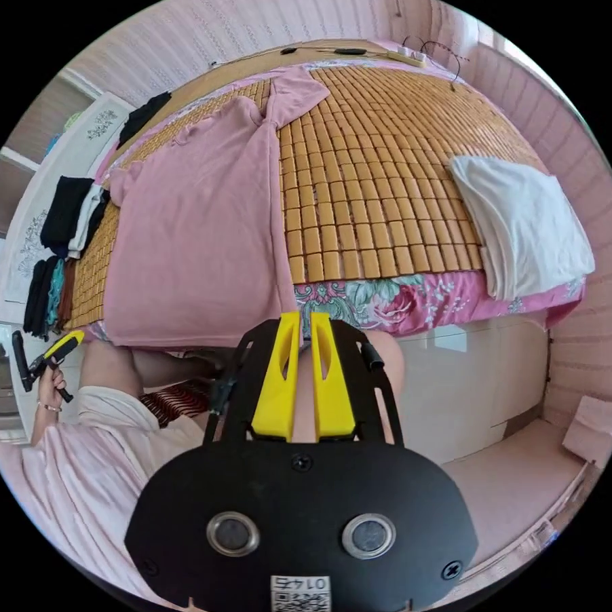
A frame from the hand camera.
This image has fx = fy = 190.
Relative to the camera, is the spot at column 459, row 241 nearer than the spot at column 187, row 402? Format: JSON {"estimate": true}
Depth of the spot at column 256, row 186 from the viewer? Give it in mm. Roughly is fine. Format: JSON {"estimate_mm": 257}
What's the camera depth reading for the spot at column 235, row 410? Give it in mm. Roughly is fine. Format: JSON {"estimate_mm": 60}
